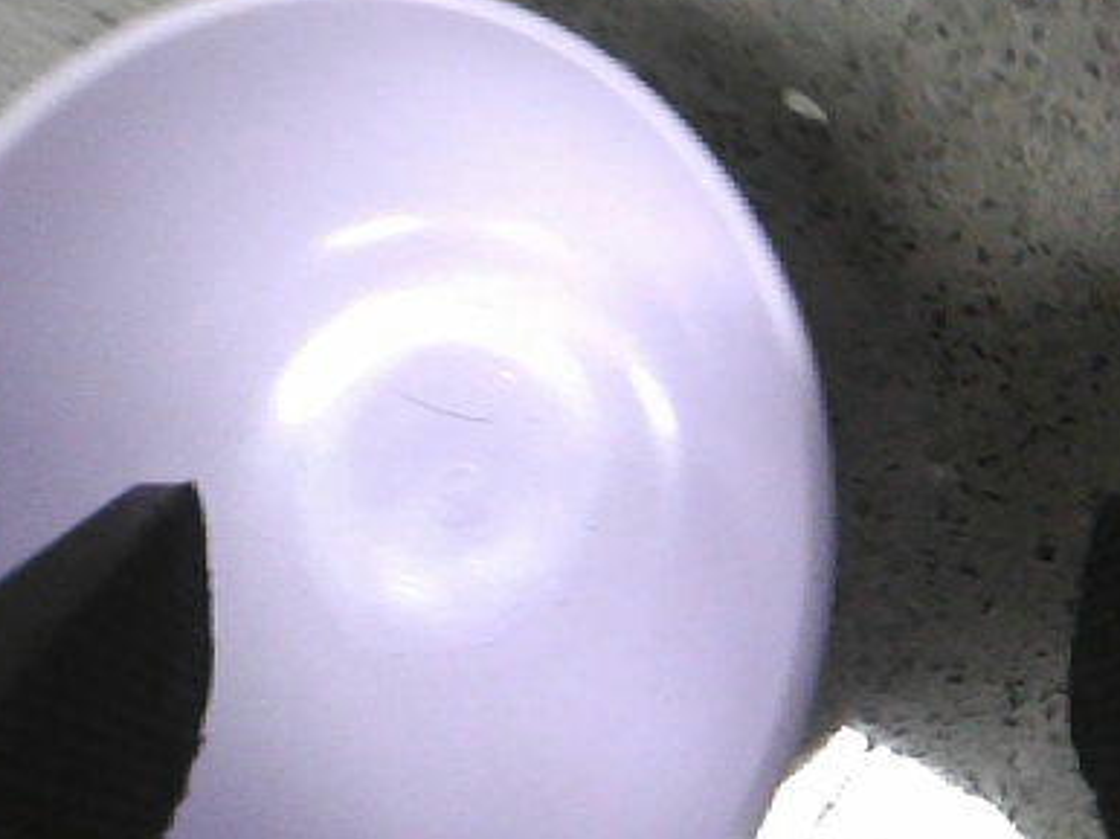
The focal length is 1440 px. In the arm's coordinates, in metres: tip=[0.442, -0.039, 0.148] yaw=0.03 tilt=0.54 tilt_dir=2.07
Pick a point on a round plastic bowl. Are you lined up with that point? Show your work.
Round plastic bowl: at (349, 254)
Where the gripper would land: (757, 536)
Offset right in the picture ≈ -0.062 m
Offset up in the picture ≈ 0.035 m
Picture right, in the arm's axes = (cos(yaw), sin(yaw)) = (cos(0.03), sin(0.03)) = (1.000, 0.030)
Picture up, in the arm's axes = (-sin(yaw), cos(yaw)) = (-0.030, 1.000)
Move = offset right × picture right + offset up × picture up = -0.062 × (1.000, 0.030) + 0.035 × (-0.030, 1.000) = (-0.063, 0.033) m
Goal = tip + move = (0.442, -0.039) + (-0.063, 0.033) = (0.379, -0.006) m
Length of the move = √((-0.063)² + 0.033²) = 0.071 m
Lined up (within 0.02 m)? 0.071 ≥ 0.02, so no
